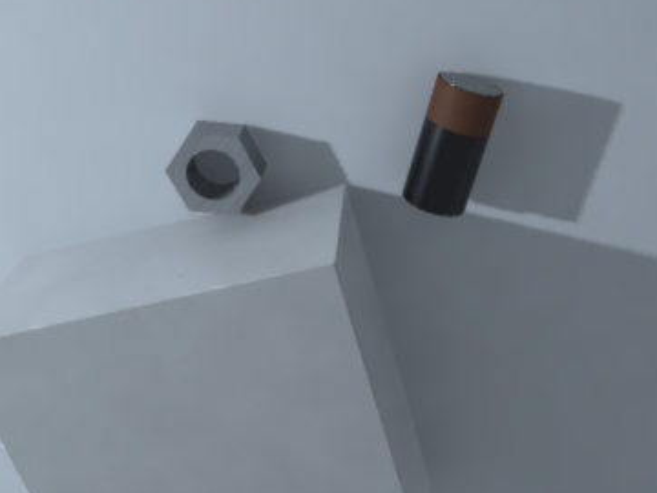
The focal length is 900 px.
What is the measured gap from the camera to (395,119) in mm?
355

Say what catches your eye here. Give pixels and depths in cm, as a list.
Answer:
- battery (451,143): 33.1 cm
- box (208,419): 33.4 cm
- nut (205,188): 36.3 cm

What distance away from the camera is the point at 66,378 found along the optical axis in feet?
1.084

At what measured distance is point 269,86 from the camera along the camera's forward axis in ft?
1.158

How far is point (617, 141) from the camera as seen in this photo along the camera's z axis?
352 mm

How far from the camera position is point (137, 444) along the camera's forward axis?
0.341 metres

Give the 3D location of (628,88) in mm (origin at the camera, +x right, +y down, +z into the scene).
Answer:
(117, -62, 343)

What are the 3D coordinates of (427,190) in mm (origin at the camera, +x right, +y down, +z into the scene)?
(38, -21, 340)

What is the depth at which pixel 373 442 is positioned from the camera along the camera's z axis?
0.335 m

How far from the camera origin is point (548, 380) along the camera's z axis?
0.403m

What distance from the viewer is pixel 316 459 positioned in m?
0.340
